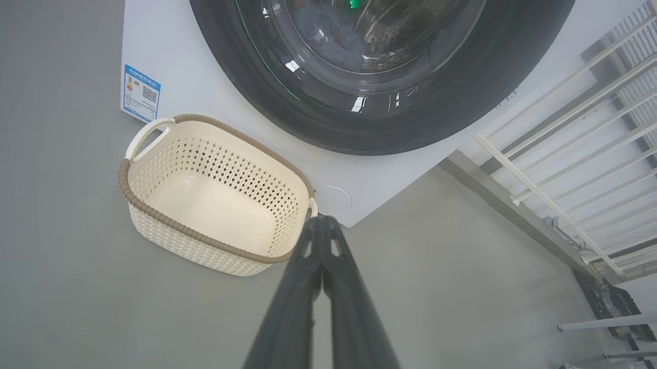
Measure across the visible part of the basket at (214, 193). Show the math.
Physical span ≈ 23.3 cm
Opposite edges: (181, 255), (246, 136)
Span in pixels = √((246 - 181)² + (255 - 136)²) = 136 px
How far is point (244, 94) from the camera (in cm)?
39.5
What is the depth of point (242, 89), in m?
0.39
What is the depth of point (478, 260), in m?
1.01
